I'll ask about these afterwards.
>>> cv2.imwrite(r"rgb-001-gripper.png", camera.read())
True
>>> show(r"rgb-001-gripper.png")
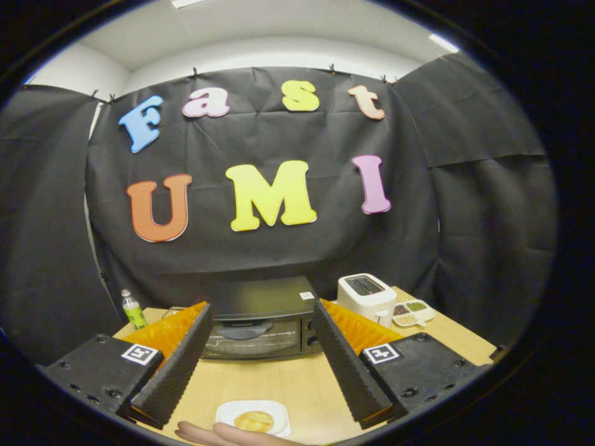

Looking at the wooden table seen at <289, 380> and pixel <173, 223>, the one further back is pixel <173, 223>.
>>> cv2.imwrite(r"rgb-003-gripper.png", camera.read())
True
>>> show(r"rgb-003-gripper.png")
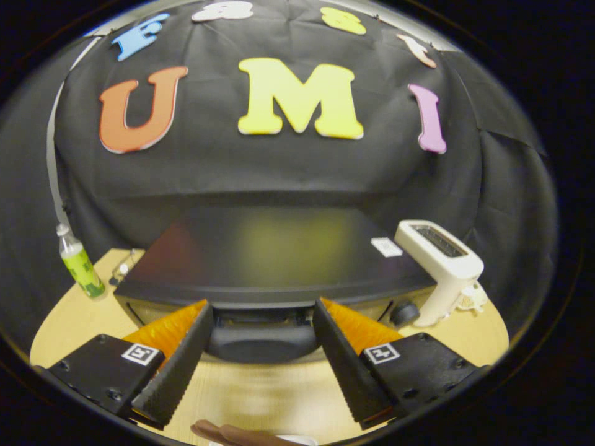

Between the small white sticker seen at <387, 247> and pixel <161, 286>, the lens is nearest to pixel <161, 286>.
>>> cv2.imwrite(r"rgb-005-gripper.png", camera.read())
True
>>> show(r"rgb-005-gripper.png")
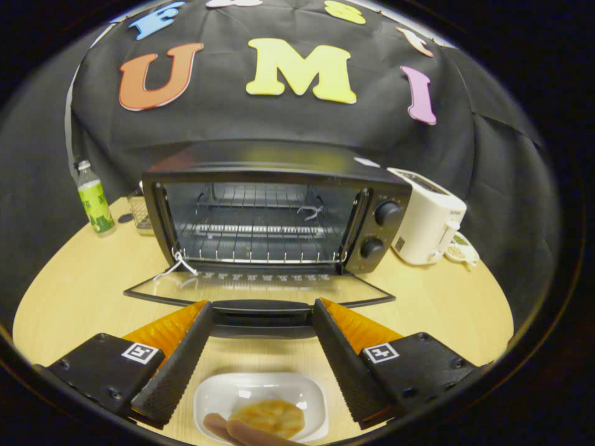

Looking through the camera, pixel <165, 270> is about 27.0 cm away.
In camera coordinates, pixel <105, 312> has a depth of 16.4 cm.
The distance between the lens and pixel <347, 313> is 11.9 cm.
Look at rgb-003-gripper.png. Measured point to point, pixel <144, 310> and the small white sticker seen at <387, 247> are 27.5 cm apart.
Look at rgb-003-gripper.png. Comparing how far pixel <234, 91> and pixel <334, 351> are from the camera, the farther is pixel <234, 91>.
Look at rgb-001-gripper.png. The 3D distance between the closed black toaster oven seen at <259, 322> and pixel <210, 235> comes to 49.3 cm.
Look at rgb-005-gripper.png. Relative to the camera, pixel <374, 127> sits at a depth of 56.5 cm.
